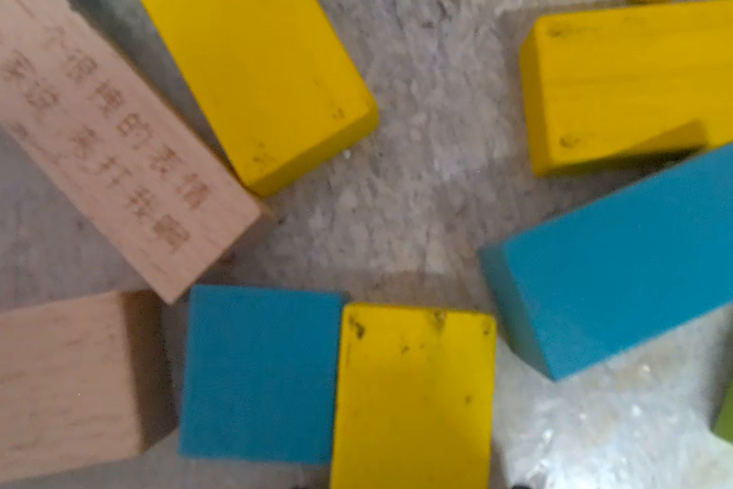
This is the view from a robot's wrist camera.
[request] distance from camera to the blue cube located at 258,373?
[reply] Approx. 85 mm
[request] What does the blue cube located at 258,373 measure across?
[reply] Approx. 28 mm
